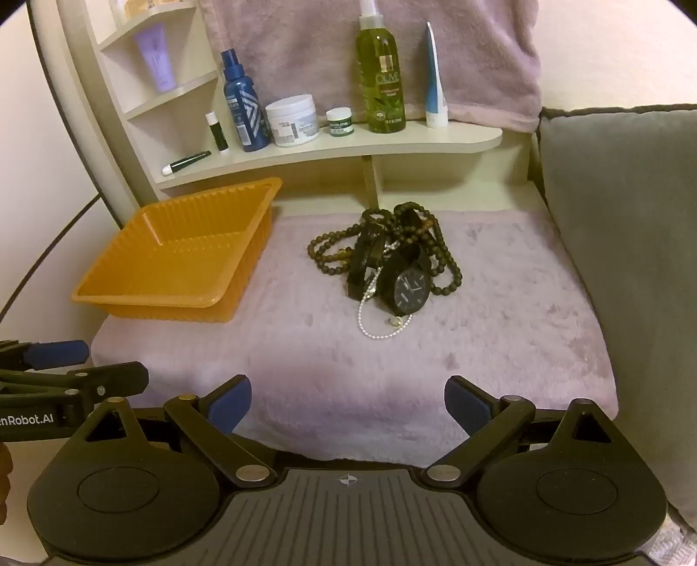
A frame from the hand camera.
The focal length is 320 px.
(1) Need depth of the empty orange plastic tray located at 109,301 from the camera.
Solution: 30 centimetres
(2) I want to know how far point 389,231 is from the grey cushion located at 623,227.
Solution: 25 centimetres
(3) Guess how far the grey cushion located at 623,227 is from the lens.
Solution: 21 centimetres
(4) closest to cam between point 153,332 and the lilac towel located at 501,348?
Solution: the lilac towel located at 501,348
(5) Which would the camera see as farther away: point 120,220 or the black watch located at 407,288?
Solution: point 120,220
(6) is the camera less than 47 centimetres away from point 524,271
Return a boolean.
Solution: true
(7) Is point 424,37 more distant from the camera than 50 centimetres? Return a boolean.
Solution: false
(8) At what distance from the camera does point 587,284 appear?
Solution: 28 centimetres
